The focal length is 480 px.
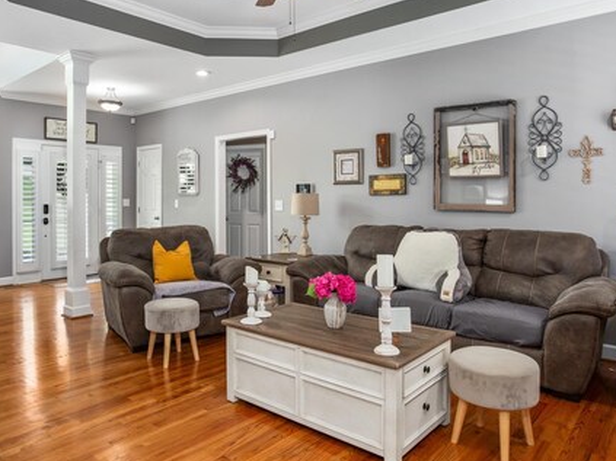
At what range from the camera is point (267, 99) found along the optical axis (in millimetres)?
5789

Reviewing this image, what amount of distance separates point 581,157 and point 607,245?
687mm

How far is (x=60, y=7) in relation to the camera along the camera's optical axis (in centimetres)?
362

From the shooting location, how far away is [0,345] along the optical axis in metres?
3.99

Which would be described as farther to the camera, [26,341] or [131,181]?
[131,181]

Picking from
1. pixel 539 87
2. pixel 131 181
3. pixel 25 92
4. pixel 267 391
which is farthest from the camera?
pixel 131 181

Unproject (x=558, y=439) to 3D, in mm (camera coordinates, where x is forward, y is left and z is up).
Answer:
(2611, -1304, -1096)

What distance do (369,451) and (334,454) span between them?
0.17 metres

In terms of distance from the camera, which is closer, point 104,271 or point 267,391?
point 267,391

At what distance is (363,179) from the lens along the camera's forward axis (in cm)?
496

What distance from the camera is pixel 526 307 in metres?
3.50

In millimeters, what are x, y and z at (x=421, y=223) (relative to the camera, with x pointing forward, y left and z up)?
(4589, -1064, 72)

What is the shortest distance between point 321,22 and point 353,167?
1.46 m

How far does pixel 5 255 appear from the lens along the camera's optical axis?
21.4 feet

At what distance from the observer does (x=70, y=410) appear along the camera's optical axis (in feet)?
9.21

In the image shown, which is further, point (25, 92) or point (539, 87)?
point (25, 92)

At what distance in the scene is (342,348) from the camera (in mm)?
2463

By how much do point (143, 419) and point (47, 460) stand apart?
1.82 feet

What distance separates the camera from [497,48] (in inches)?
162

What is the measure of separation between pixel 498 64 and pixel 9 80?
5691 millimetres

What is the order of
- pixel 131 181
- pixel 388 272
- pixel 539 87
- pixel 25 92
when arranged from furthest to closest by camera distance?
pixel 131 181 → pixel 25 92 → pixel 539 87 → pixel 388 272

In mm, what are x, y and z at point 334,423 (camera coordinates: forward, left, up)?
(2511, -131, -1005)

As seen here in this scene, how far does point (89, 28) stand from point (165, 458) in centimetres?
348
